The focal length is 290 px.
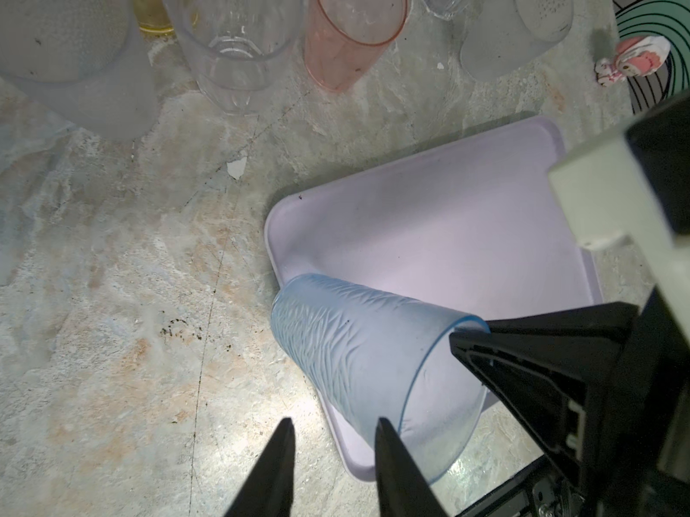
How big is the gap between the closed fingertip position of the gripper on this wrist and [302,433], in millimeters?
205

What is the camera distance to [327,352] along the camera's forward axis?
0.17 meters

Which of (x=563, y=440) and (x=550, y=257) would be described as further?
(x=550, y=257)

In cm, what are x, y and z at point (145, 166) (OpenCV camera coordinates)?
(-16.2, -7.0, 23.2)

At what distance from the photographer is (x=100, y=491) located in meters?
0.21

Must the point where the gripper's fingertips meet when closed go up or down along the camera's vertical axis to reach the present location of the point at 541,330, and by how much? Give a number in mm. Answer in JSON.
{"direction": "up", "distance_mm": 21}

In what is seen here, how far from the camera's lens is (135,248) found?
0.749 feet

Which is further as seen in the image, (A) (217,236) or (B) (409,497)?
(A) (217,236)

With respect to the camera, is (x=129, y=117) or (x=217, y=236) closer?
(x=129, y=117)

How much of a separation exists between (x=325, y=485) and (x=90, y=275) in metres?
0.27

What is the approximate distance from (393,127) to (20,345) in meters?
0.36

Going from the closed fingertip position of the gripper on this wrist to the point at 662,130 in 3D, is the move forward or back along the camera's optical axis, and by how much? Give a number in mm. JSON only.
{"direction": "back", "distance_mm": 20}

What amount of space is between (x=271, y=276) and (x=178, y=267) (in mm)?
77

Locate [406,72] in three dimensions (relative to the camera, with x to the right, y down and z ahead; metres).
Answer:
(0.065, -0.184, 0.315)

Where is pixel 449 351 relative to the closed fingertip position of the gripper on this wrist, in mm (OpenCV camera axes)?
(66, -1, 83)

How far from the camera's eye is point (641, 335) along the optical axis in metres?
0.11

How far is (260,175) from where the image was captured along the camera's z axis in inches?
10.33

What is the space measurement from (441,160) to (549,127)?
171mm

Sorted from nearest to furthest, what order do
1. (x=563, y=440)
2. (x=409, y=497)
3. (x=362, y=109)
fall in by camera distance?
(x=409, y=497)
(x=563, y=440)
(x=362, y=109)

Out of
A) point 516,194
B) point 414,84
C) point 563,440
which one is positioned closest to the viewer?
point 563,440

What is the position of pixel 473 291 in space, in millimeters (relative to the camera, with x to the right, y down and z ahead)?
(144, 35, 333)

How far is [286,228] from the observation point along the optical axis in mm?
264

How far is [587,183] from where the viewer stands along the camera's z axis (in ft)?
0.28

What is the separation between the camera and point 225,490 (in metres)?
0.24

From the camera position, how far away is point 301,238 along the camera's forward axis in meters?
0.27

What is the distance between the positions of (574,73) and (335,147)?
35.3 cm

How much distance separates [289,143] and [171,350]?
19.7cm
